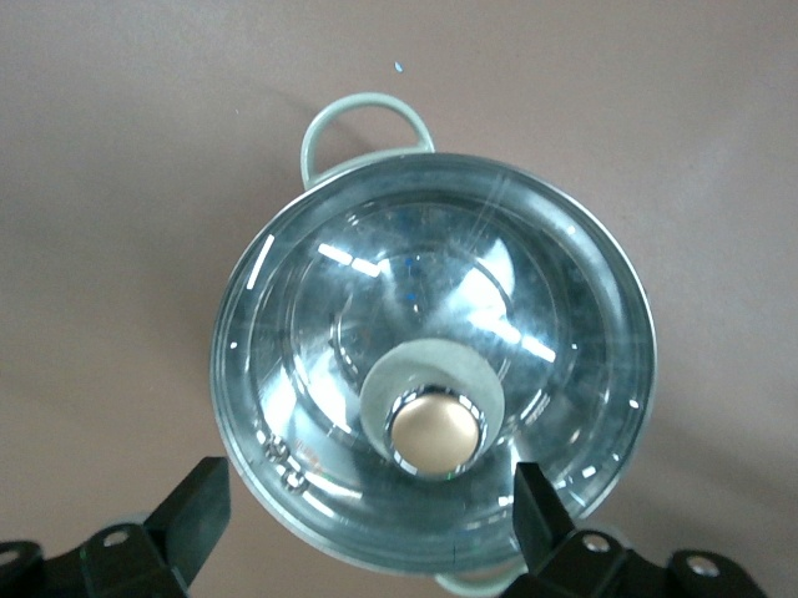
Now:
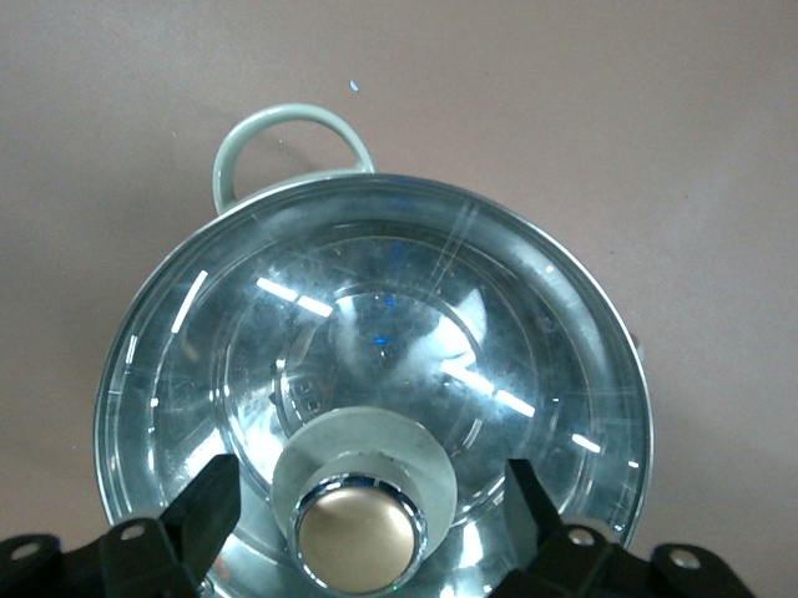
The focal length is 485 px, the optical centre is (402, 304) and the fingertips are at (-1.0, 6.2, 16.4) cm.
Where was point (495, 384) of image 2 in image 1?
[522, 332]
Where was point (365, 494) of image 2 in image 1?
[439, 399]
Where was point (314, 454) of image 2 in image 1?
[397, 373]
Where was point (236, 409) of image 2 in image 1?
[300, 353]
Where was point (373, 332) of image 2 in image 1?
[413, 286]
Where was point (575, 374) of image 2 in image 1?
[593, 322]
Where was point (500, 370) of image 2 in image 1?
[526, 320]
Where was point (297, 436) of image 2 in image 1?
[382, 362]
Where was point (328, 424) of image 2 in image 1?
[405, 352]
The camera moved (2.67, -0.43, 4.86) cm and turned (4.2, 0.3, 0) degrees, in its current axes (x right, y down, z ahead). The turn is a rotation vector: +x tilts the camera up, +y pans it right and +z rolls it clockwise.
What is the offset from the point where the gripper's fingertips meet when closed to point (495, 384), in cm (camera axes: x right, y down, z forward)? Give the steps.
Match in image 1: (522, 332)
Lens distortion: small
With the camera's turn undone = (522, 332) rotated by (-4.2, -0.3, 0) degrees = (520, 368)
Shift in x = 520 - 495 = 25 px
Pixels from centre = 520 - 402 = 118 px
Depth = (focal length × move right - pixels from centre × move ahead) / shift = (485 × 2.67 - 118 × 4.86) / 25 = (1294.95 - 573.48) / 25 = 721.47 / 25 = 28.9 cm
Right of the camera = (x - centre x) × depth / focal length = (495 - 402) × 28.9 / 485 = 5.5 cm
Down from the camera = (y - centre y) × depth / focal length = (384 - 304) × 28.9 / 485 = 4.8 cm
From the fingertips = (right, down, depth) - fingertips = (5.5, 4.8, 28.9) - (-1.0, 6.2, 16.4) = (6.5, -1.4, 12.5) cm
Between the fingers? no
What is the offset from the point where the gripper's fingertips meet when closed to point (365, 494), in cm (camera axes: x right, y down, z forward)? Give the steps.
Match in image 1: (439, 399)
Lens distortion: small
With the camera's turn undone = (439, 399) rotated by (-4.2, -0.3, 0) degrees = (437, 436)
Shift in x = 437 - 365 = 72 px
Pixels from centre = 437 - 402 = 35 px
Depth = (focal length × move right - pixels from centre × move ahead) / shift = (485 × 2.67 - 35 × 4.86) / 72 = (1294.95 - 170.1) / 72 = 1124.85 / 72 = 15.6 cm
Right of the camera = (x - centre x) × depth / focal length = (365 - 402) × 15.6 / 485 = -1.2 cm
Down from the camera = (y - centre y) × depth / focal length = (494 - 304) × 15.6 / 485 = 6.1 cm
From the fingertips = (right, down, depth) - fingertips = (-1.2, 6.1, 15.6) - (-1.0, 6.2, 16.4) = (-0.2, -0.1, -0.8) cm
Between the fingers? yes
